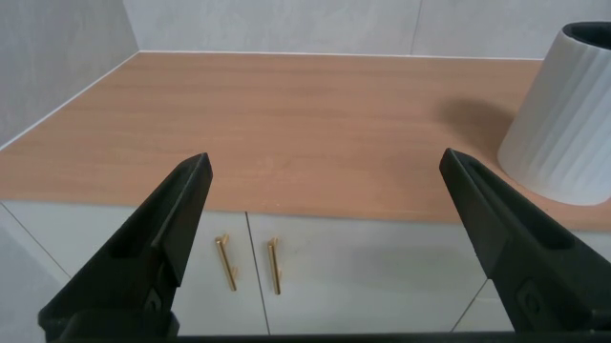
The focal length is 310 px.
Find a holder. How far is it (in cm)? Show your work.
Position in the image: (564, 124)
Edge pixels: (554, 40), (554, 199)
Apparent size = 199 - 40 = 159 px
True size ≈ 21.1 cm
Depth = focal length × true size / apparent size = 310 × 21.1 / 159 = 41.1 cm
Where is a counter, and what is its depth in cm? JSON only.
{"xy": [315, 124], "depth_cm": 58.5}
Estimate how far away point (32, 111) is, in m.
0.592
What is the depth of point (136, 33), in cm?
87.1
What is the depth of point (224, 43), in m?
0.877
